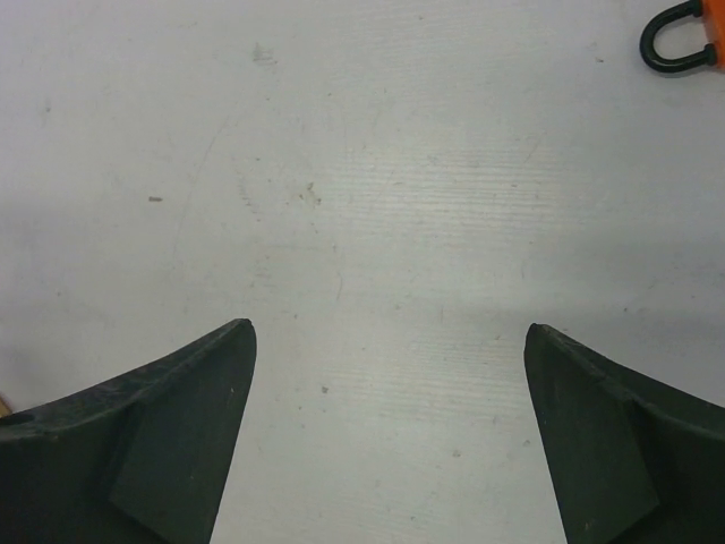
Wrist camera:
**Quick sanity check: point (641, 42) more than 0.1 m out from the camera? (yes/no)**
Yes

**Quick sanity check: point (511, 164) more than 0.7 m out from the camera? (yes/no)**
No

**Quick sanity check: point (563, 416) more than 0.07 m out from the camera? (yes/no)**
Yes

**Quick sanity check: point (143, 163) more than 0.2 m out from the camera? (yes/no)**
Yes

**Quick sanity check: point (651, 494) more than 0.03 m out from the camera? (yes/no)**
Yes

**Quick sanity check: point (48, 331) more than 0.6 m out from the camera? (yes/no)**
No

